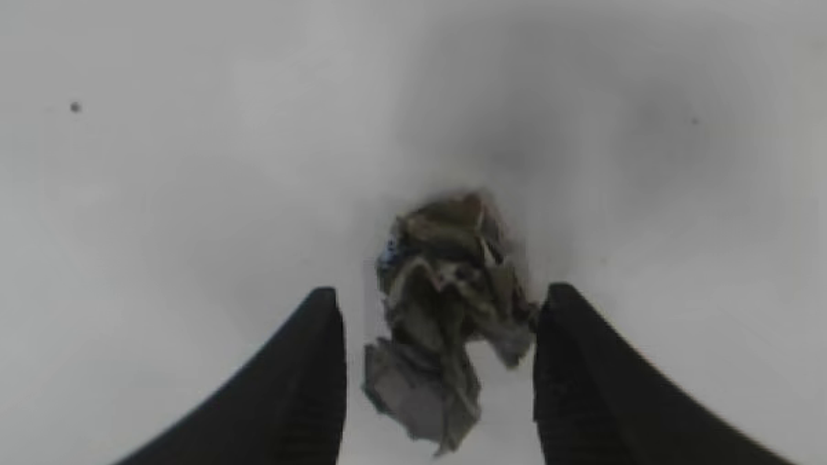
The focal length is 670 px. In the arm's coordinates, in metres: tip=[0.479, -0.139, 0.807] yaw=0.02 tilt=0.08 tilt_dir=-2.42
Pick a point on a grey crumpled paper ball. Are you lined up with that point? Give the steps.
Grey crumpled paper ball: at (441, 329)
Going straight down, the gripper lands at: (436, 305)
Error right in the picture ≈ 0.001 m
Error up in the picture ≈ -0.001 m
Picture right, in the arm's axes = (cos(yaw), sin(yaw)) = (cos(0.02), sin(0.02)) = (1.000, 0.020)
Picture up, in the arm's axes = (-sin(yaw), cos(yaw)) = (-0.020, 1.000)
Move = error right × picture right + error up × picture up = 0.001 × (1.000, 0.020) + (-0.001) × (-0.020, 1.000) = (0.001, -0.001) m
Target = tip + move = (0.479, -0.139) + (0.001, -0.001) = (0.480, -0.140) m
Length of the move = √(0.001² + (-0.001)²) = 0.001 m
Lined up (within 0.02 m)? 0.001 < 0.02, so yes
